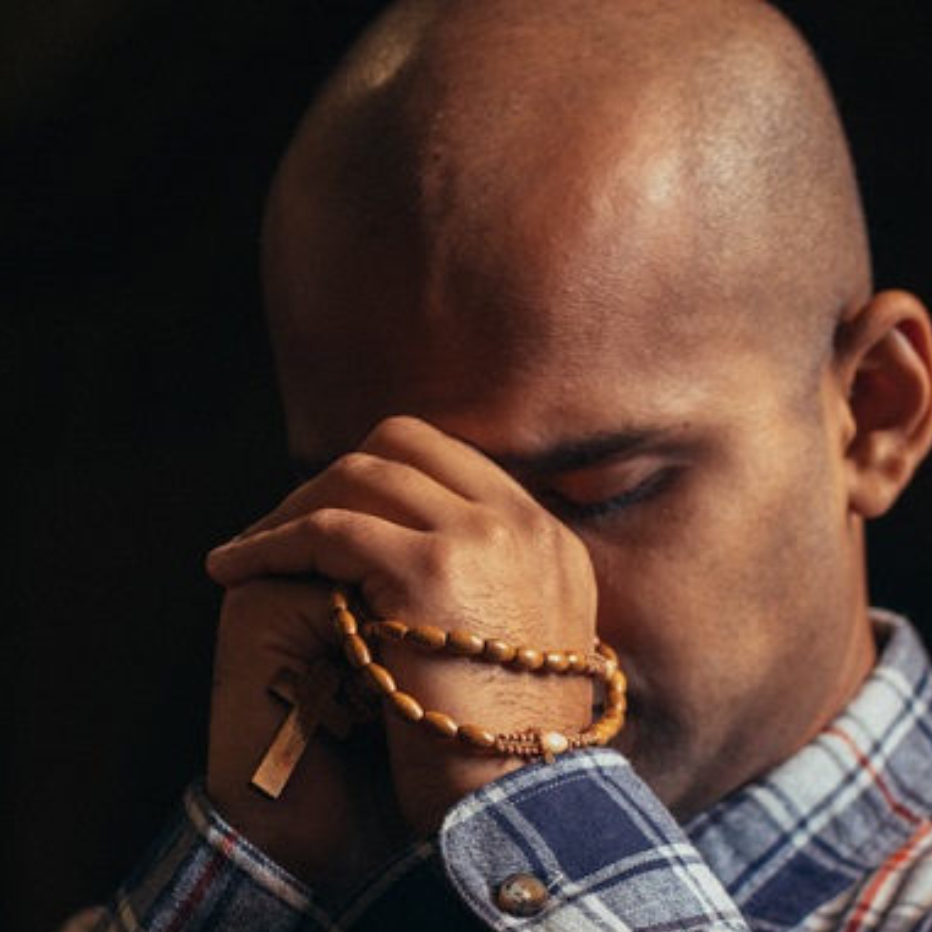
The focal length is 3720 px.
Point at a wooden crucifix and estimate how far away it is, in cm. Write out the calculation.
Pixel: (302, 720)
Edges: (265, 793), (331, 661)
Size in pixels = √((331 − 265)² + (793 − 661)²) = 148 px
Actual size ≈ 4.0 cm
Depth = focal length × actual size / size in pixels = 3720 × 4.0 / 148 = 100.5 cm
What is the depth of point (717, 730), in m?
1.107
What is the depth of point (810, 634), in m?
1.130
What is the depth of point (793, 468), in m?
1.110
